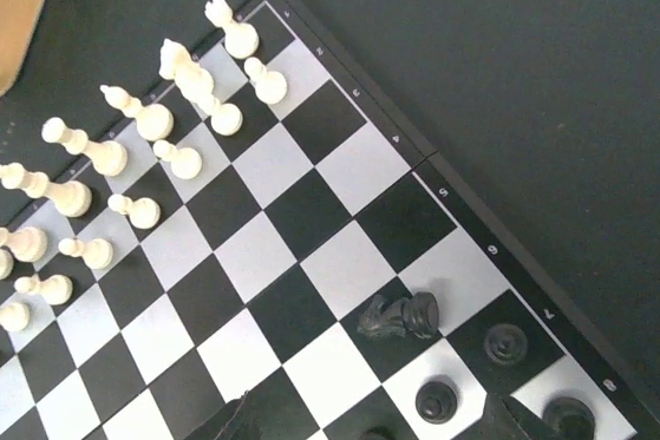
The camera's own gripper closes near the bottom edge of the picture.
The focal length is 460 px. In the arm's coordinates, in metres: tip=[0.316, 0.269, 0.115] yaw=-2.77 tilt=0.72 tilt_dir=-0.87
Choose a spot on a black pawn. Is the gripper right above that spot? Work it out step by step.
Black pawn: at (437, 398)
Going straight down, the gripper lands at: (429, 396)
Offset right in the picture ≈ 0.003 m
Offset up in the picture ≈ -0.001 m
Picture right, in the arm's axes = (cos(yaw), sin(yaw)) = (cos(-2.77), sin(-2.77)) = (-0.932, -0.363)
Picture up, in the arm's axes = (-sin(yaw), cos(yaw)) = (0.363, -0.932)
Move = offset right × picture right + offset up × picture up = 0.003 × (-0.932, -0.363) + (-0.001) × (0.363, -0.932) = (-0.003, 0.000) m
Target = tip + move = (0.316, 0.269) + (-0.003, 0.000) = (0.313, 0.269) m
Length of the move = √((-0.003)² + 0.000²) = 0.003 m
Lined up (within 0.02 m)? 0.003 < 0.02, so yes
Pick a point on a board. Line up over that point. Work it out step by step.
Board: at (327, 207)
Going straight down, the gripper lands at: (429, 396)
Offset right in the picture ≈ -0.044 m
Offset up in the picture ≈ 0.080 m
Picture right, in the arm's axes = (cos(yaw), sin(yaw)) = (cos(-2.77), sin(-2.77)) = (-0.932, -0.363)
Picture up, in the arm's axes = (-sin(yaw), cos(yaw)) = (0.363, -0.932)
Move = offset right × picture right + offset up × picture up = -0.044 × (-0.932, -0.363) + 0.080 × (0.363, -0.932) = (0.070, -0.059) m
Target = tip + move = (0.316, 0.269) + (0.070, -0.059) = (0.386, 0.210) m
Length of the move = √(0.070² + (-0.059)²) = 0.092 m
Lined up to begin with (within 0.02 m)? 0.092 ≥ 0.02, so no
